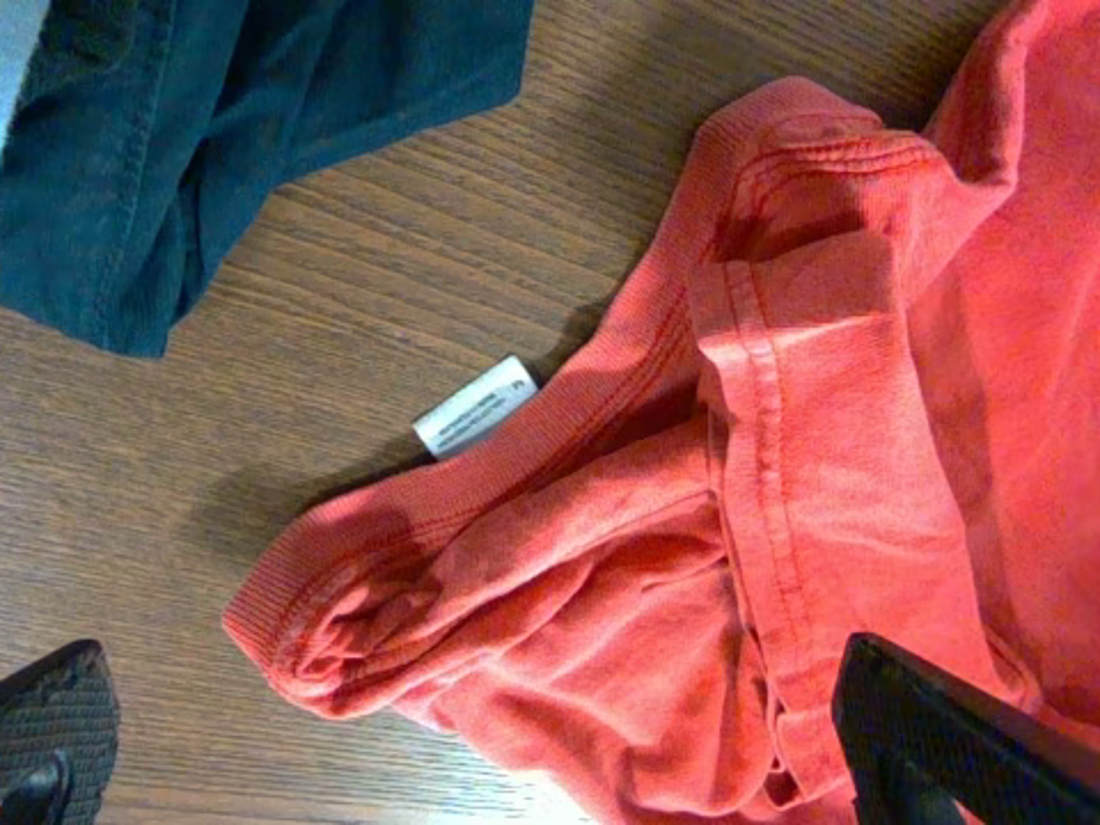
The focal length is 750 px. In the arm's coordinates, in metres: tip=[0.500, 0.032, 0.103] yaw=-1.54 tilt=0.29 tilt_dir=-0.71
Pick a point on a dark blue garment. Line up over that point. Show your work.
Dark blue garment: pixel (273, 138)
Going straight down, the gripper lands at: (400, 443)
Error right in the picture ≈ -0.027 m
Error up in the picture ≈ 0.073 m
Picture right, in the arm's axes = (cos(yaw), sin(yaw)) = (cos(-1.54), sin(-1.54)) = (0.031, -1.000)
Picture up, in the arm's axes = (-sin(yaw), cos(yaw)) = (1.000, 0.031)
Move = error right × picture right + error up × picture up = -0.027 × (0.031, -1.000) + 0.073 × (1.000, 0.031) = (0.072, 0.029) m
New position = tip + move = (0.500, 0.032) + (0.072, 0.029) = (0.572, 0.061) m
Length of the move = √(0.072² + 0.029²) = 0.078 m
Lined up before moving (within 0.02 m)? 0.078 ≥ 0.02, so no
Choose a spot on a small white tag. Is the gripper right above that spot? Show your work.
Small white tag: pixel (477, 406)
Going straight down, the gripper lands at: (400, 443)
Error right in the picture ≈ 0.021 m
Error up in the picture ≈ 0.009 m
Picture right, in the arm's axes = (cos(yaw), sin(yaw)) = (cos(-1.54), sin(-1.54)) = (0.031, -1.000)
Picture up, in the arm's axes = (-sin(yaw), cos(yaw)) = (1.000, 0.031)
Move = error right × picture right + error up × picture up = 0.021 × (0.031, -1.000) + 0.009 × (1.000, 0.031) = (0.010, -0.021) m
New position = tip + move = (0.500, 0.032) + (0.010, -0.021) = (0.510, 0.011) m
Length of the move = √(0.010² + (-0.021)²) = 0.023 m
Lined up (within 0.02 m)? 0.023 ≥ 0.02, so no
